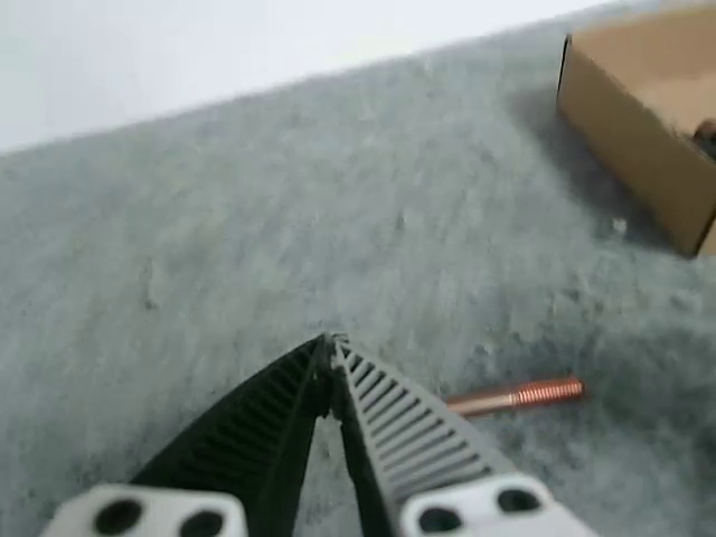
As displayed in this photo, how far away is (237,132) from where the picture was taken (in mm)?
385

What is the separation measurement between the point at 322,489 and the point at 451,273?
12.0 cm

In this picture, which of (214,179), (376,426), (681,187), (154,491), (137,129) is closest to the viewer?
(154,491)

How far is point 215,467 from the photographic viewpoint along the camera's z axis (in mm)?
84

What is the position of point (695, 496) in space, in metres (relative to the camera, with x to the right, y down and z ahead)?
(0.116, 0.078, 0.173)

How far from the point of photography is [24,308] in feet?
0.962

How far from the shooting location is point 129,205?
34.5 centimetres

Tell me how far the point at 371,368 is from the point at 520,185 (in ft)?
0.689

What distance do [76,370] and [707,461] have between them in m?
0.278

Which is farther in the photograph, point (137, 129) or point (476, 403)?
point (137, 129)

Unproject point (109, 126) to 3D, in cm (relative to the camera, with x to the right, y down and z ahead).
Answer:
(-20.9, -12.0, 42.5)

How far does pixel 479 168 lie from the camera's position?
30.9 centimetres

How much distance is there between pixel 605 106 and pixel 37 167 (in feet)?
1.344

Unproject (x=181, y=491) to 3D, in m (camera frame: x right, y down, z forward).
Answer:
(-0.027, 0.034, 0.077)

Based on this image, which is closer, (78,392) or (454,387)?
(454,387)

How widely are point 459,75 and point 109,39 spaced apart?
0.266 m

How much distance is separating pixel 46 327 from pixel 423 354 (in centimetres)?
20.8

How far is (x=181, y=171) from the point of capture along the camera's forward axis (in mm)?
362

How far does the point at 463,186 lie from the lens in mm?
300

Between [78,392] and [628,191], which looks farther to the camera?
[628,191]

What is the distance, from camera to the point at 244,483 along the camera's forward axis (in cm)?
8.1

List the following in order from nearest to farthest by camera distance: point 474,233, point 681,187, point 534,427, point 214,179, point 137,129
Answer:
point 534,427, point 681,187, point 474,233, point 214,179, point 137,129

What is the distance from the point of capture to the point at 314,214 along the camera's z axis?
306 millimetres
